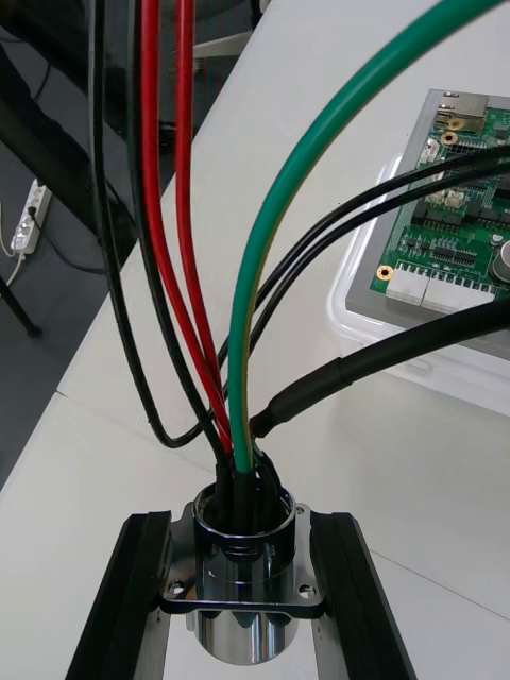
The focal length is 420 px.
Q: What distance separates pixel (67, 329) from the camera?
a) 97.9 in
b) 52.6 in
A: b
Q: What distance separates pixel (261, 578) from the camera?
a) 3.7 in
b) 1.8 in
A: a
Q: What distance separates pixel (95, 390) from the camera?
a) 7.9 in
b) 3.8 in
c) 16.5 in
A: c
